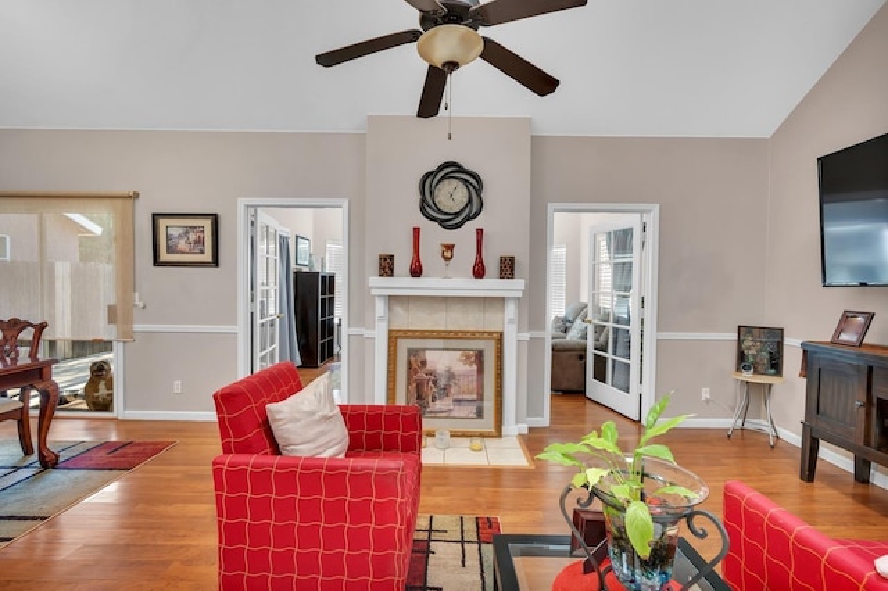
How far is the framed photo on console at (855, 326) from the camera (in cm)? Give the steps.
Edges: (860, 311), (846, 345)
True span ≈ 23.7 cm
Span in pixels = √((860 - 846)² + (345 - 311)²) = 37 px
Focal length ≈ 460 px
Depth = focal length · true span / span in pixels = 460 · 23.7 / 37 = 294.6 cm
